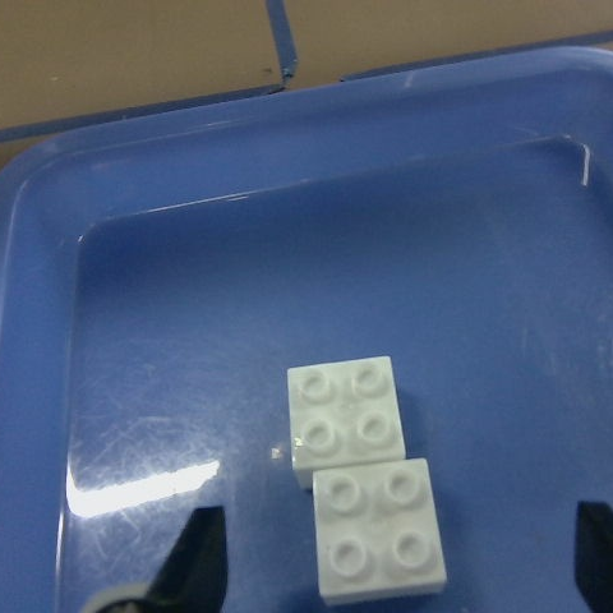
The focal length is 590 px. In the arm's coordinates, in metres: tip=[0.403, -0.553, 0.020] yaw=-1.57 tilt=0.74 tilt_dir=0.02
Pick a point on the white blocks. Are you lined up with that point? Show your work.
White blocks: at (363, 479)
Where the gripper would land, going straight down: (397, 520)
Gap right in the picture ≈ -0.008 m
Gap up in the picture ≈ 0.010 m
Picture right, in the arm's axes = (cos(yaw), sin(yaw)) = (cos(-1.57), sin(-1.57)) = (0.001, -1.000)
Picture up, in the arm's axes = (-sin(yaw), cos(yaw)) = (1.000, 0.001)
Move = gap right × picture right + gap up × picture up = -0.008 × (0.001, -1.000) + 0.010 × (1.000, 0.001) = (0.010, 0.008) m
Target = tip + move = (0.403, -0.553) + (0.010, 0.008) = (0.413, -0.545) m
Distance to move = √(0.010² + 0.008²) = 0.013 m
Lined up (within 0.02 m)? 0.013 < 0.02, so yes
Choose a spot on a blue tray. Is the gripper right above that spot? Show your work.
Blue tray: at (18, 257)
Where the gripper would land, going straight down: (397, 520)
Gap right in the picture ≈ -0.130 m
Gap up in the picture ≈ 0.093 m
Picture right, in the arm's axes = (cos(yaw), sin(yaw)) = (cos(-1.57), sin(-1.57)) = (0.001, -1.000)
Picture up, in the arm's axes = (-sin(yaw), cos(yaw)) = (1.000, 0.001)
Move = gap right × picture right + gap up × picture up = -0.130 × (0.001, -1.000) + 0.093 × (1.000, 0.001) = (0.093, 0.130) m
Target = tip + move = (0.403, -0.553) + (0.093, 0.130) = (0.496, -0.423) m
Distance to move = √(0.093² + 0.130²) = 0.160 m
Lined up (within 0.02 m)? 0.160 ≥ 0.02, so no
